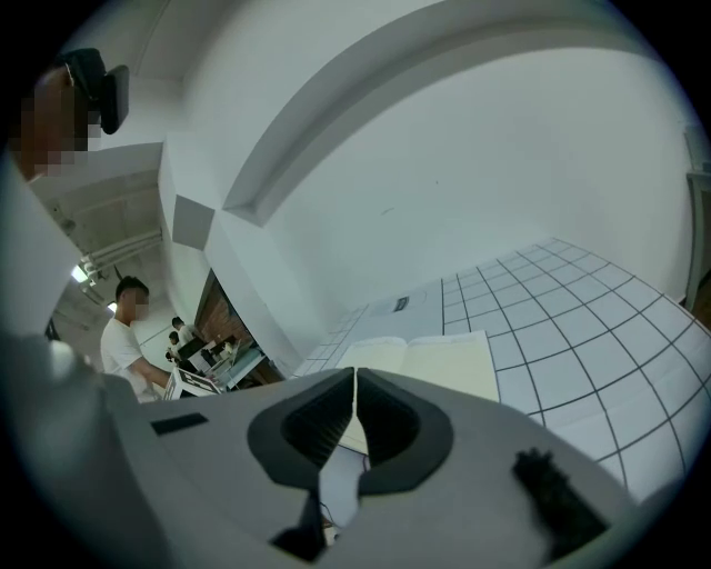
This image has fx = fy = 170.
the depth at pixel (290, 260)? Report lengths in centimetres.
77.0 centimetres
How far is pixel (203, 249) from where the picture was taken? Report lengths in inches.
31.2 inches
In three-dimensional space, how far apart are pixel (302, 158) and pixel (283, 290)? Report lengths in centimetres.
57.7 centimetres
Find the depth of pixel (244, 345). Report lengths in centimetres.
109.3 centimetres
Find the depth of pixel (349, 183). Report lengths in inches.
20.2 inches
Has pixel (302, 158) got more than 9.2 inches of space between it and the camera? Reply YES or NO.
YES
